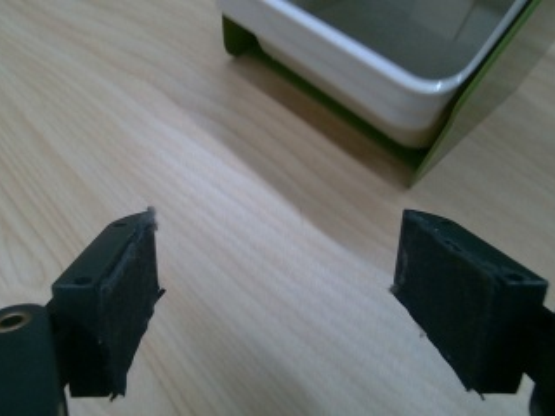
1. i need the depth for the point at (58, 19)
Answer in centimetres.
About 24.4 cm.
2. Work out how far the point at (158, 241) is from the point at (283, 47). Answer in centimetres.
10.5 cm or so.
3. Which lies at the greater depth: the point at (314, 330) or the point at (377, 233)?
Probably the point at (377, 233).
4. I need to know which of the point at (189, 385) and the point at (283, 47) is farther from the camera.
The point at (283, 47), by depth.
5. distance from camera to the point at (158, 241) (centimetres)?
16.1 cm from the camera.
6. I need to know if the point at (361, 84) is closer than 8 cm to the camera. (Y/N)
N
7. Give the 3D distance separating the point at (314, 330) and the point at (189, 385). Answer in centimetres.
About 5.2 cm apart.
